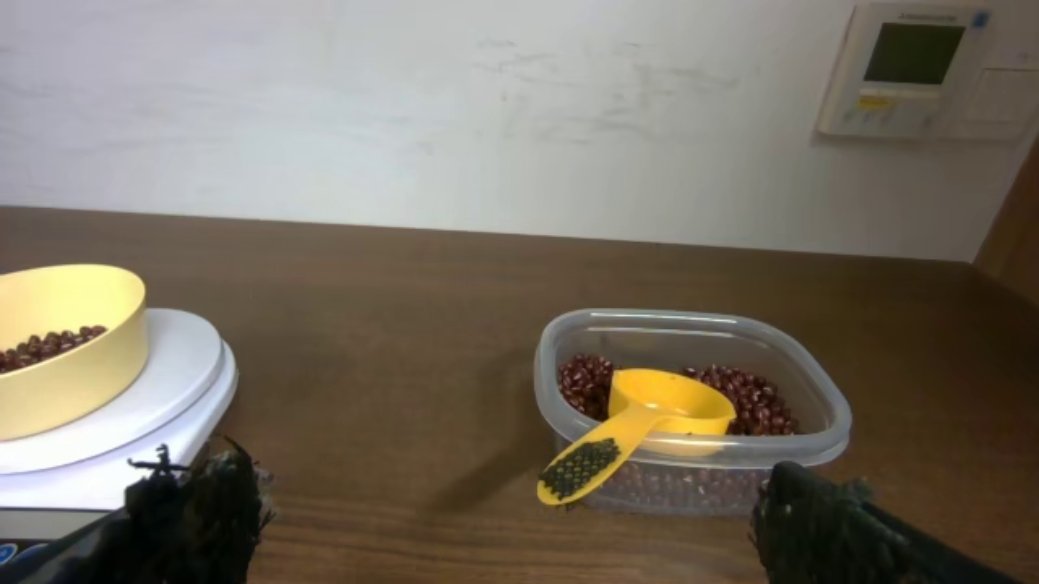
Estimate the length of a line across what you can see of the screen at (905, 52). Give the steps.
Physical size ≈ 8.0 cm
Opposite edges: (872, 51), (953, 55)
Size in the image = √((953 − 872)² + (55 − 51)²) = 81 px
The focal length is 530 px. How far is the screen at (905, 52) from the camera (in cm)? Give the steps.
Distance from the camera = focal length × physical size / size in the image = 530 × 8.0 / 81 = 52.3 cm
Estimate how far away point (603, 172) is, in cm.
59.1
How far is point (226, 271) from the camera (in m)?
0.512
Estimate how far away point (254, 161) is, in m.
0.592
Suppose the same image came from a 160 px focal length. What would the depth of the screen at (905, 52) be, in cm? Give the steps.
Distance from the camera = focal length × physical size / size in the image = 160 × 8.0 / 81 = 15.8 cm
